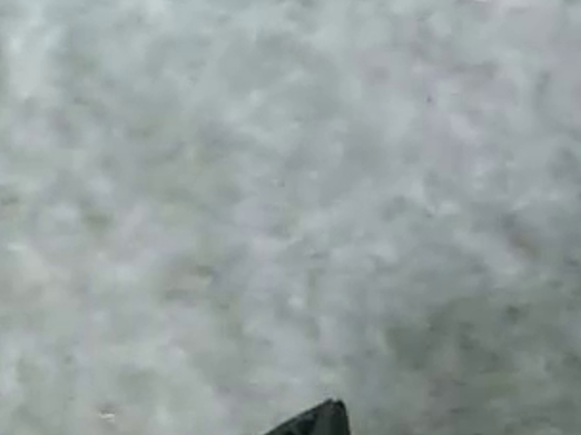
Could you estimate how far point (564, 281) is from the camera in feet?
0.466

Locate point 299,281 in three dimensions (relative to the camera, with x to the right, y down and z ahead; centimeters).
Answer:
(0.1, 1.1, 14.4)

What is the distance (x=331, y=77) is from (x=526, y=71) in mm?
33

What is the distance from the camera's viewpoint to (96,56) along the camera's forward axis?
147 millimetres

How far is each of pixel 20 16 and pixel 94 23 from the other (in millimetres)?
11

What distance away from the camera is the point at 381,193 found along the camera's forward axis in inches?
5.68

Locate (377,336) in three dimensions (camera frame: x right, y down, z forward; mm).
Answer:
(14, 20, 143)

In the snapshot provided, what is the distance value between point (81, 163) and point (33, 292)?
2.2 centimetres

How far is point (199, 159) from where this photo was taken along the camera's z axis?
0.478ft

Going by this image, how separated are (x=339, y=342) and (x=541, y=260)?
0.122 feet

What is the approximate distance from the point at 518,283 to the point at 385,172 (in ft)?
0.097

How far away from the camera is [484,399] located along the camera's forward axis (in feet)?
0.464

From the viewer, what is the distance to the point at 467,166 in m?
0.144

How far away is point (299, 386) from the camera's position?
0.468ft

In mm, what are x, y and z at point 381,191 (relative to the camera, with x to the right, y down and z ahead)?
(15, -4, 144)

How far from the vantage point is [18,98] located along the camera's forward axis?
0.484ft

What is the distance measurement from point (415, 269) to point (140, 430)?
2.05 inches

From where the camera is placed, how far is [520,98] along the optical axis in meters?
0.144
